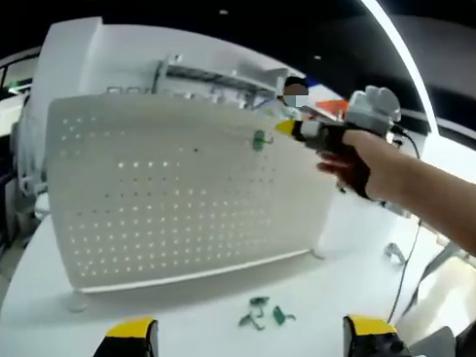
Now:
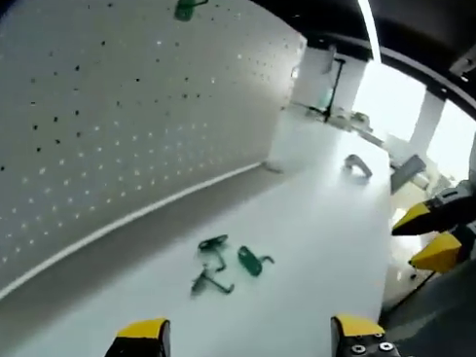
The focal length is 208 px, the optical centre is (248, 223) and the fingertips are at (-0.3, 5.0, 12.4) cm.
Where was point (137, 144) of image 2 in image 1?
[214, 219]
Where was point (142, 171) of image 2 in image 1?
[215, 238]
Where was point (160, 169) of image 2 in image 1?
[227, 239]
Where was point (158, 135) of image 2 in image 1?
[228, 216]
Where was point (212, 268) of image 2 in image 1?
[255, 314]
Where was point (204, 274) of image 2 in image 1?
[249, 316]
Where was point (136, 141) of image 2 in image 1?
[213, 217]
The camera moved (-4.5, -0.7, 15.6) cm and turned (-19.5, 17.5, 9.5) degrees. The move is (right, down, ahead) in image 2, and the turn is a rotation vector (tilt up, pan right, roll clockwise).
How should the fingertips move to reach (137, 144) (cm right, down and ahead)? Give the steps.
Match in image 1: (214, 219)
Lens distortion: too large to triangulate
Estimated depth: about 23.2 cm
Right of the camera: about -14.6 cm
Down from the camera: about -10.4 cm
Offset = (right, down, depth) - fingertips = (-14.6, -10.4, 23.2) - (-0.3, 5.0, 12.4) = (-14.3, -15.4, 10.8) cm
If I closed now, would that point be between the fingertips? no
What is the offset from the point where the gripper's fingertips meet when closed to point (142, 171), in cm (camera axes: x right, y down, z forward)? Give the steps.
Match in image 1: (215, 238)
Lens distortion: too large to triangulate
Estimated depth: about 26.2 cm
Right of the camera: about -15.1 cm
Down from the camera: about -7.4 cm
Offset = (right, down, depth) - fingertips = (-15.1, -7.4, 26.2) - (-0.3, 5.0, 12.4) = (-14.8, -12.4, 13.8) cm
If I closed now, would that point be between the fingertips? no
